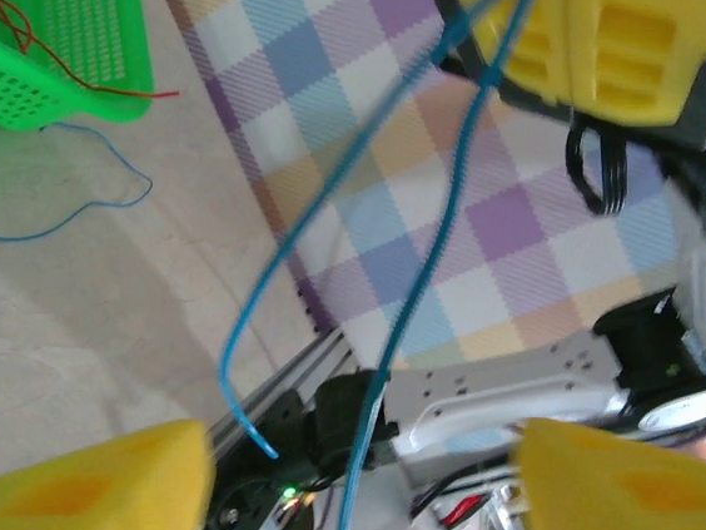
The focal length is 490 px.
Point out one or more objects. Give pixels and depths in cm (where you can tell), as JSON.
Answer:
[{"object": "green basket", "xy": [78, 19], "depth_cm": 41.6}, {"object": "red cable", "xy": [157, 94]}]

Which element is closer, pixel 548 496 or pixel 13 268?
pixel 548 496

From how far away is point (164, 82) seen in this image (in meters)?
0.601

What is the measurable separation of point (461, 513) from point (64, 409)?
2.168ft

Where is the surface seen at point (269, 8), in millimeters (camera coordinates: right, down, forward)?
(-125, -385, 730)

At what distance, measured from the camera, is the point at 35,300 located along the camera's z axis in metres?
0.340

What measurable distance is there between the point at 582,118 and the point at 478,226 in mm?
615

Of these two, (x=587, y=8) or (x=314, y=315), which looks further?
(x=314, y=315)

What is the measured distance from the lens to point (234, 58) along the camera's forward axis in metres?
0.759

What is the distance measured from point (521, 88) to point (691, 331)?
34.6 cm

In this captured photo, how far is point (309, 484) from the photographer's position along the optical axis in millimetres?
455

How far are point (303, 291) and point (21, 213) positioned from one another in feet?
1.564

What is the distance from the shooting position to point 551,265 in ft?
2.267

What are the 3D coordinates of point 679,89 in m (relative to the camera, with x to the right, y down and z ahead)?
(0.051, -0.027, 0.075)

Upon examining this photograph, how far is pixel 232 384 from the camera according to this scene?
0.495m

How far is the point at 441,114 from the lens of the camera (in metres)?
0.693

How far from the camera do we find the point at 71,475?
0.236 feet

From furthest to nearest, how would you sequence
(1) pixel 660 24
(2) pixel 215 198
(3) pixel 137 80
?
1. (2) pixel 215 198
2. (3) pixel 137 80
3. (1) pixel 660 24
